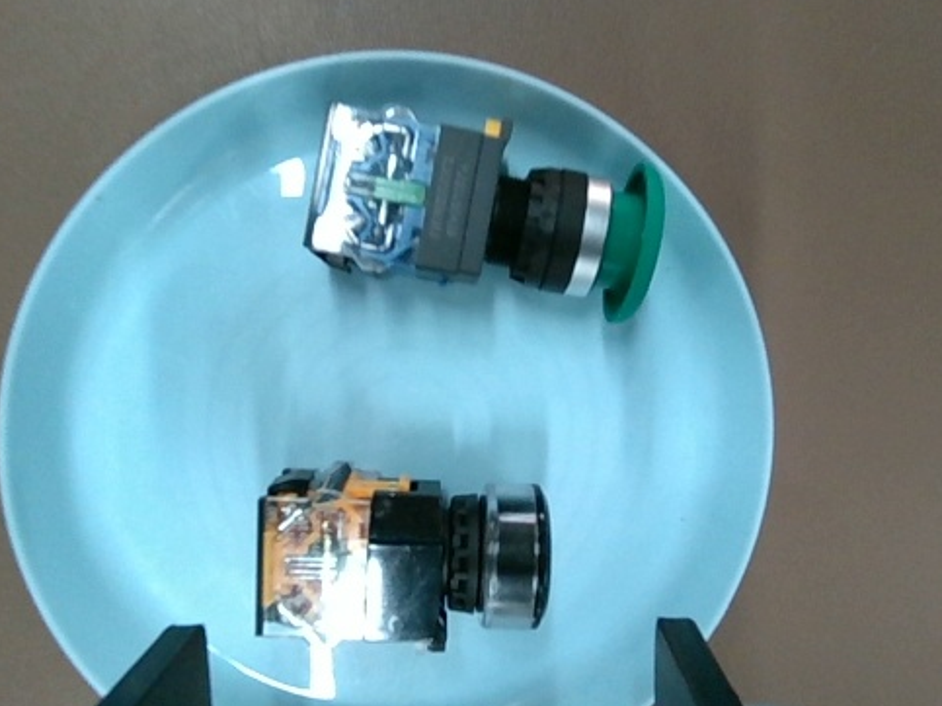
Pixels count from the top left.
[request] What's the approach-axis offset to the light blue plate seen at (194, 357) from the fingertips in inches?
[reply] The axial distance from the jaws to the light blue plate is 1.2 inches.
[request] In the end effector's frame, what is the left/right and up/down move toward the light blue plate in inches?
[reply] Pointing the fingers straight at the light blue plate calls for a shift of 2.5 inches left and 2.3 inches up.
